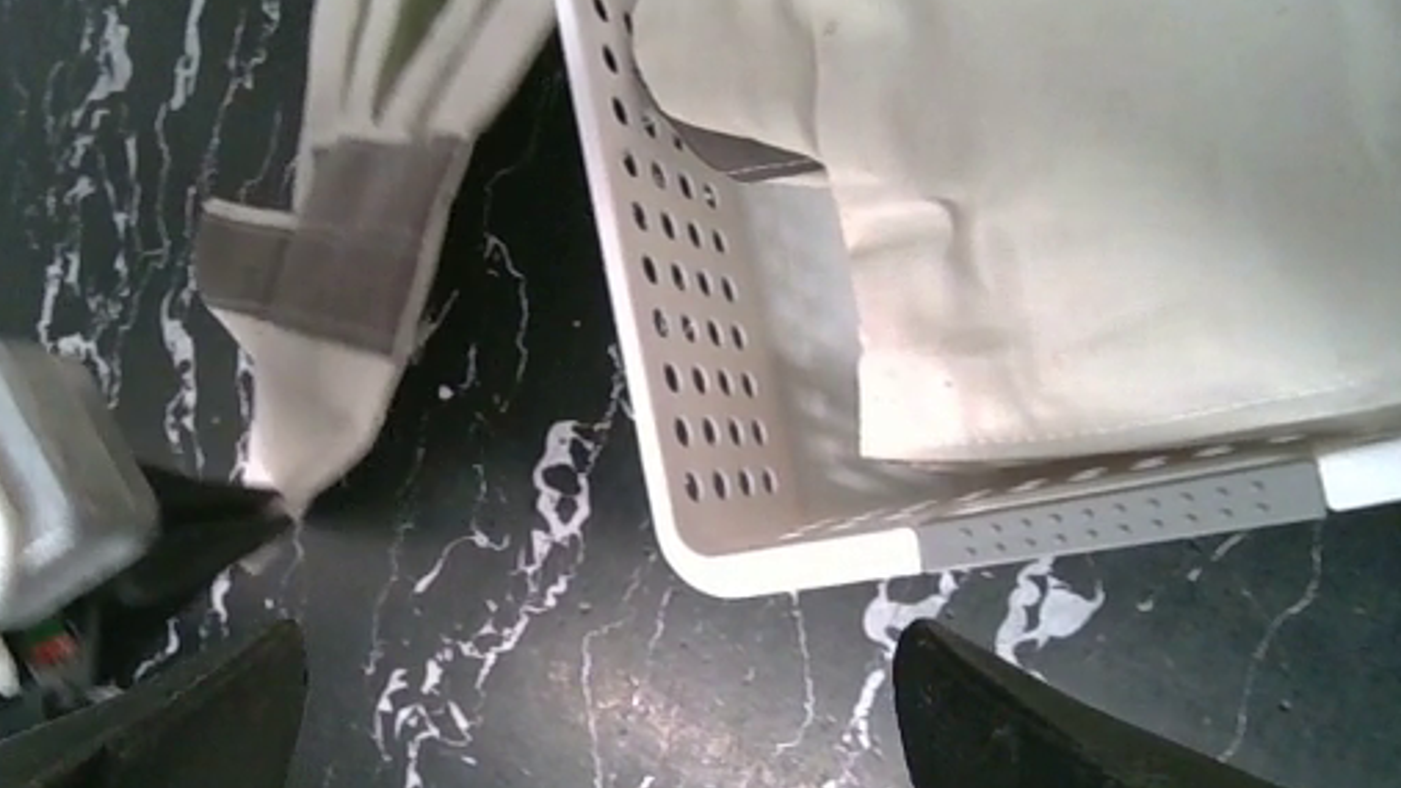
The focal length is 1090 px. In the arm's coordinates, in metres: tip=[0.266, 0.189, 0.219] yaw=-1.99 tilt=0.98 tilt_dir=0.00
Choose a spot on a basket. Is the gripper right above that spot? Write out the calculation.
Basket: pixel (730, 286)
Spot straight below the gripper: (872, 583)
Offset right in the picture: about -0.063 m
Offset up in the picture: about 0.083 m
Picture right, in the arm's axes = (cos(yaw), sin(yaw)) = (cos(-1.99), sin(-1.99)) = (-0.407, -0.913)
Picture up, in the arm's axes = (-sin(yaw), cos(yaw)) = (0.913, -0.407)
Move = offset right * picture right + offset up * picture up = -0.063 * (-0.407, -0.913) + 0.083 * (0.913, -0.407) = (0.101, 0.024) m
New position = tip + move = (0.266, 0.189) + (0.101, 0.024) = (0.367, 0.213) m
Length of the move = sqrt(0.101^2 + 0.024^2) = 0.104 m
Lined up (within 0.02 m)? 0.104 >= 0.02, so no
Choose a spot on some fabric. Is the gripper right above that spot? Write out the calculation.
Fabric: pixel (435, 15)
Spot straight below the gripper: (872, 583)
Offset right in the picture: about -0.186 m
Offset up in the picture: about 0.195 m
Picture right, in the arm's axes = (cos(yaw), sin(yaw)) = (cos(-1.99), sin(-1.99)) = (-0.407, -0.913)
Picture up, in the arm's axes = (-sin(yaw), cos(yaw)) = (0.913, -0.407)
Move = offset right * picture right + offset up * picture up = -0.186 * (-0.407, -0.913) + 0.195 * (0.913, -0.407) = (0.254, 0.090) m
New position = tip + move = (0.266, 0.189) + (0.254, 0.090) = (0.520, 0.279) m
Length of the move = sqrt(0.254^2 + 0.090^2) = 0.269 m
Lined up (within 0.02 m)? 0.269 >= 0.02, so no
